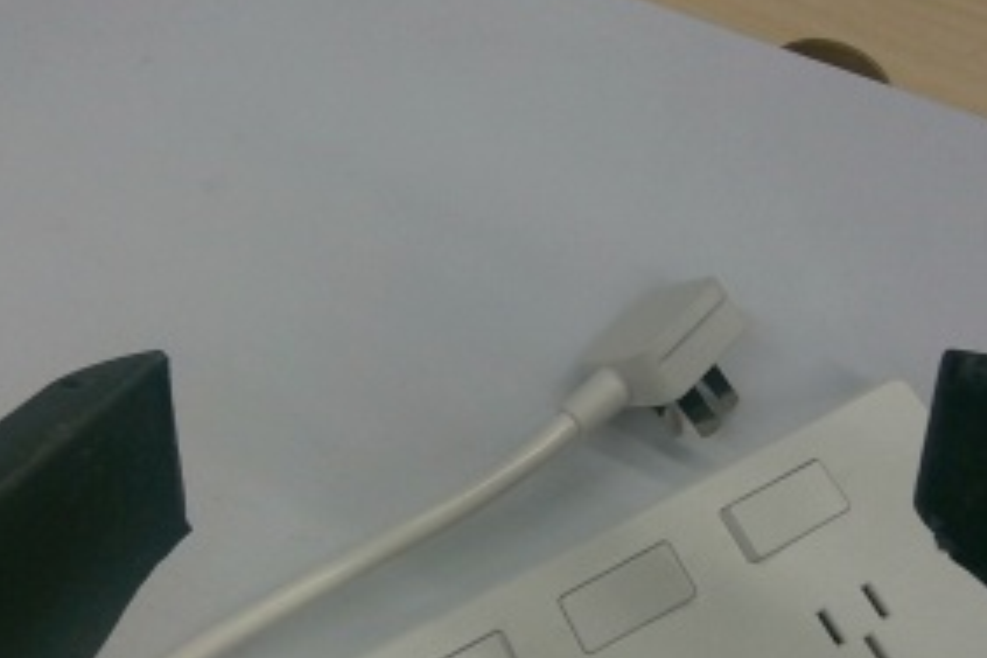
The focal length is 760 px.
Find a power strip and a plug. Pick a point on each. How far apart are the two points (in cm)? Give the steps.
Power strip: at (768, 617), depth ≈ 17.0 cm
Plug: at (659, 348), depth ≈ 18.5 cm
Gap in the image plane ≈ 6.4 cm
Depth gap = 18.5 - 17.0 = 1.5 cm
Total distance = √(gap in the image plane² + depth gap²) = √(6.4² + 1.5²) = 6.6 cm
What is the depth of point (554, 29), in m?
0.278
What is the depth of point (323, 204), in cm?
24.6
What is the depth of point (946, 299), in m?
0.230
